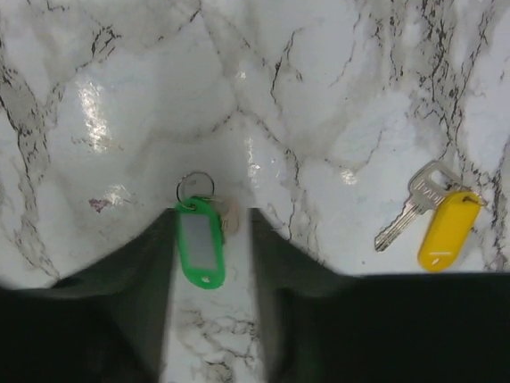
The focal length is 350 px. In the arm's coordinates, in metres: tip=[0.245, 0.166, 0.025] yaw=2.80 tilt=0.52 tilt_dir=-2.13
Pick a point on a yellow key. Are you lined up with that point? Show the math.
Yellow key: pixel (457, 212)
Where the gripper would land: (211, 208)
Offset right in the image ≈ 0.123 m
Offset up in the image ≈ -0.011 m
Image right, in the arm's axes = (cos(yaw), sin(yaw)) = (cos(2.80), sin(2.80)) = (-0.942, 0.335)
Image up, in the arm's axes = (-sin(yaw), cos(yaw)) = (-0.335, -0.942)
Move = offset right × image right + offset up × image up = 0.123 × (-0.942, 0.335) + (-0.011) × (-0.335, -0.942) = (-0.112, 0.052) m
Goal = tip + move = (0.245, 0.166) + (-0.112, 0.052) = (0.133, 0.218) m
Distance to move = √((-0.112)² + 0.052²) = 0.123 m
Lined up (within 0.02 m)? 0.123 ≥ 0.02, so no
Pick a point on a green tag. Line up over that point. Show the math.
Green tag: pixel (200, 235)
Where the gripper would land: (211, 208)
Offset right in the image ≈ -0.005 m
Offset up in the image ≈ -0.012 m
Image right, in the arm's axes = (cos(yaw), sin(yaw)) = (cos(2.80), sin(2.80)) = (-0.942, 0.335)
Image up, in the arm's axes = (-sin(yaw), cos(yaw)) = (-0.335, -0.942)
Move = offset right × image right + offset up × image up = -0.005 × (-0.942, 0.335) + (-0.012) × (-0.335, -0.942) = (0.009, 0.010) m
Goal = tip + move = (0.245, 0.166) + (0.009, 0.010) = (0.254, 0.176) m
Distance to move = √(0.009² + 0.010²) = 0.013 m
Lined up to begin with (within 0.02 m)? 0.013 < 0.02, so yes
